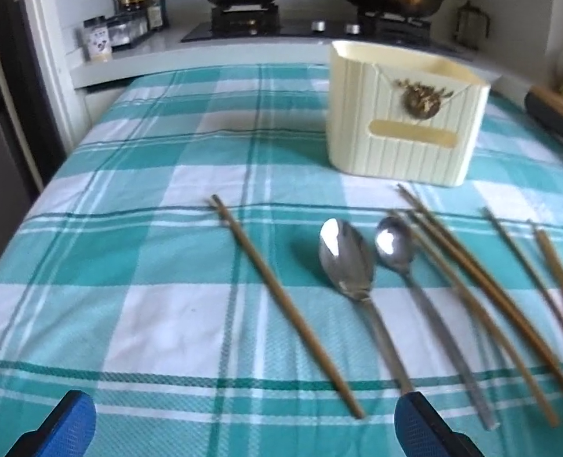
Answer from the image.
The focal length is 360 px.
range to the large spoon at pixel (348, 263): 25.5 cm.
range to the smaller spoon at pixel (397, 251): 27.2 cm.
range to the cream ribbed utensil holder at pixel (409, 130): 34.1 cm.
